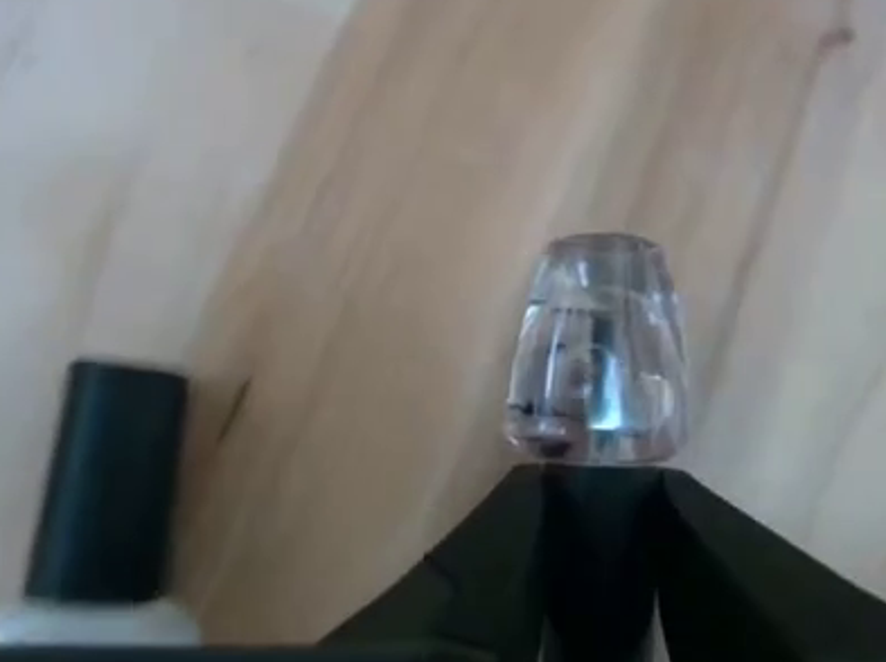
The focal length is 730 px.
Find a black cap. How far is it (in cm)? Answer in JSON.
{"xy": [102, 541], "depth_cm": 8.9}
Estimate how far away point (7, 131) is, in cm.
10.1
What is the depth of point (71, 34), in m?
0.104
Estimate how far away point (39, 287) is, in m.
0.100
